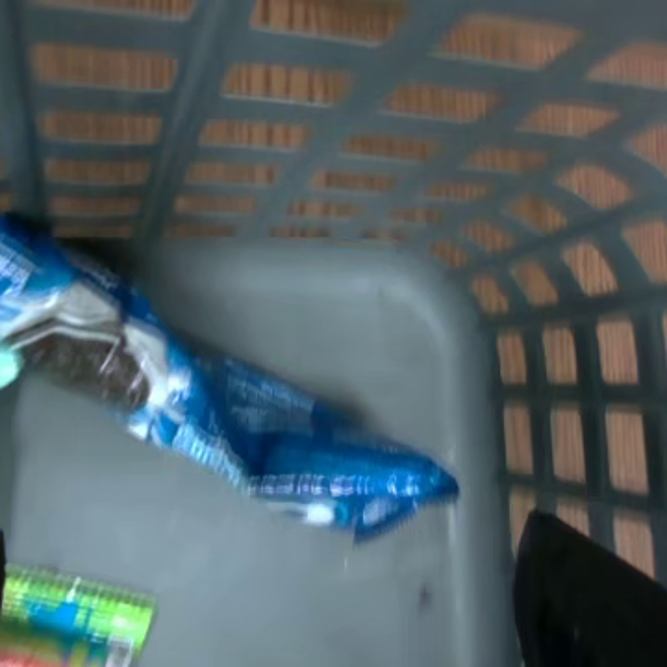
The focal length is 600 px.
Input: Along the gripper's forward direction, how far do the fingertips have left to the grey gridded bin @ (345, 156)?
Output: approx. 9.3 cm
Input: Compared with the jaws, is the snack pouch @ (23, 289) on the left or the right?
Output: left
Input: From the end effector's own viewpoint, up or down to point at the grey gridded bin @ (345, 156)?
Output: up
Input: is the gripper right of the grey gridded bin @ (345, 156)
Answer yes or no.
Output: no
